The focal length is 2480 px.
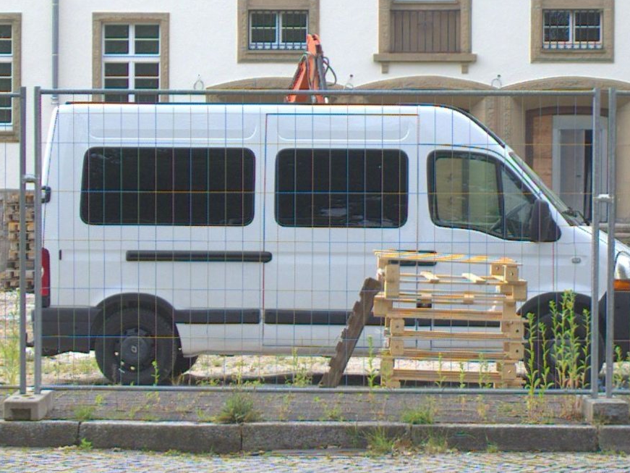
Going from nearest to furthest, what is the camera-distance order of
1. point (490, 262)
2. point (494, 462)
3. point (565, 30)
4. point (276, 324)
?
point (494, 462)
point (490, 262)
point (276, 324)
point (565, 30)

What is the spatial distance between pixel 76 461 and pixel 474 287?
4520mm

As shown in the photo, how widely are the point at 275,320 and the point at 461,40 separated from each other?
29.0 metres

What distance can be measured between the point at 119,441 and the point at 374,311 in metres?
6.01

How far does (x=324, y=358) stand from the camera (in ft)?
68.1

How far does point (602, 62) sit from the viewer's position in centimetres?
4884

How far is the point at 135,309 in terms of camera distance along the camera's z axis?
21054 millimetres

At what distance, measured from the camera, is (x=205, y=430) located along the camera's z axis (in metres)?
14.9

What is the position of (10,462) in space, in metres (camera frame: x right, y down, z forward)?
(-1.67, 1.23, 13.59)

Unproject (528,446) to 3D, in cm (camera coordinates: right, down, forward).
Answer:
(126, 124, 1472)

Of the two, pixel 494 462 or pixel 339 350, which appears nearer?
pixel 494 462

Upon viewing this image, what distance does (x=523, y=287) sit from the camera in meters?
17.5

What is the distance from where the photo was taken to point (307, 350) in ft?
68.0

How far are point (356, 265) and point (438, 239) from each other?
2.36 ft

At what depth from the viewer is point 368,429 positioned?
14.8 metres

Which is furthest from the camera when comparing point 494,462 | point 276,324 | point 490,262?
point 276,324

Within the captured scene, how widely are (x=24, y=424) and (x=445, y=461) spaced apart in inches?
101

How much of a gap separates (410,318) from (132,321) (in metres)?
4.05

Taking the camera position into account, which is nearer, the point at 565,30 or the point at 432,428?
the point at 432,428

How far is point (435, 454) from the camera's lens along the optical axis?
14695mm

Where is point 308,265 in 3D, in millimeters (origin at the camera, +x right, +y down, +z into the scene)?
(-56, 238, 20698)

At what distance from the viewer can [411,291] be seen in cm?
1743

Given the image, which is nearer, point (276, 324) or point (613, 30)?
point (276, 324)
